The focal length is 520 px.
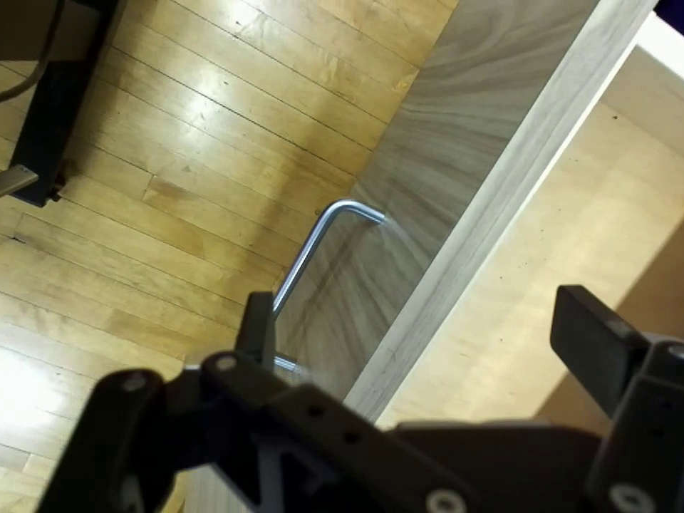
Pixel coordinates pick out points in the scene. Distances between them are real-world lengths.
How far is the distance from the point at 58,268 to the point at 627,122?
38.65 inches

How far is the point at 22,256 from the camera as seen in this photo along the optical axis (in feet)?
3.161

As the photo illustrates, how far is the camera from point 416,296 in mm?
213

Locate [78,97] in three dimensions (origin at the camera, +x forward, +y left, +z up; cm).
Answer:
(81.5, 42.2, 25.4)

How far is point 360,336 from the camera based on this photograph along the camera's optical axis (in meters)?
0.240

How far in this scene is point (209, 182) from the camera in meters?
0.982

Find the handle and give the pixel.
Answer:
[303,261]

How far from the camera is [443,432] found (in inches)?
3.86

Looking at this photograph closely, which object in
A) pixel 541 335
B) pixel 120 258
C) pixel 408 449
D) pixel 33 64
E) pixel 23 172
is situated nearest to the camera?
pixel 408 449

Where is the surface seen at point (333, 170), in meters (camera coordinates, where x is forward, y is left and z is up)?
(1.021, 0.018, 0.168)

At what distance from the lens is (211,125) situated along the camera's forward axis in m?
0.947

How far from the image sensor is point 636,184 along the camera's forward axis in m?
0.342

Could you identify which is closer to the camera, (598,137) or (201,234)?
(598,137)

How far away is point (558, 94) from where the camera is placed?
0.195 meters

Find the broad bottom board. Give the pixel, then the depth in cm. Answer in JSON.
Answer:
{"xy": [497, 335], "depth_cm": 36.5}

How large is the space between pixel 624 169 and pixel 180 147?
78.9cm

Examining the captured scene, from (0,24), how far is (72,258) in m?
0.575

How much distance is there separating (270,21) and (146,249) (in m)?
0.484

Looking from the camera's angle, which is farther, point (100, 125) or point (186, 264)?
point (186, 264)
